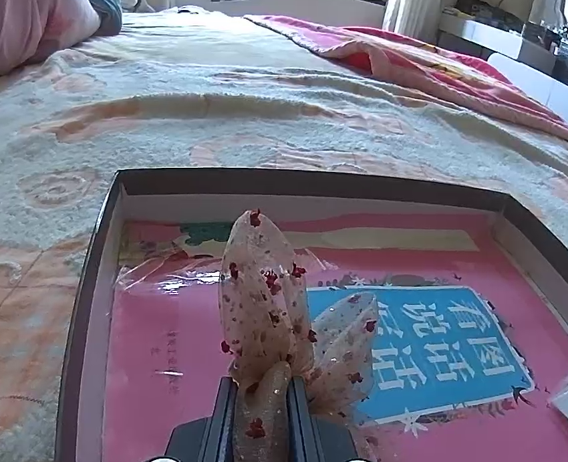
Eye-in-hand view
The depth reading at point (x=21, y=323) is 6.9 inches.
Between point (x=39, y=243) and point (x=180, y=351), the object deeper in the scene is point (x=39, y=243).
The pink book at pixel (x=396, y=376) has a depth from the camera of 7.0 inches.
